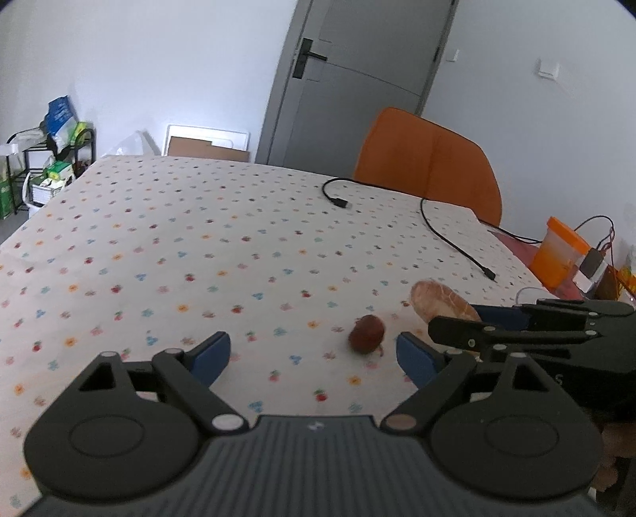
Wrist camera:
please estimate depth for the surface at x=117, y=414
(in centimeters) Approximately 5.2cm.
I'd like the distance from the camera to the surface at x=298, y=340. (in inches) Approximately 7.6in.
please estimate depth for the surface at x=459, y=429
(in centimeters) Approximately 5.3cm.
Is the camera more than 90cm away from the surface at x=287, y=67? Yes.
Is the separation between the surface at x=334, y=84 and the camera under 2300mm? Yes.
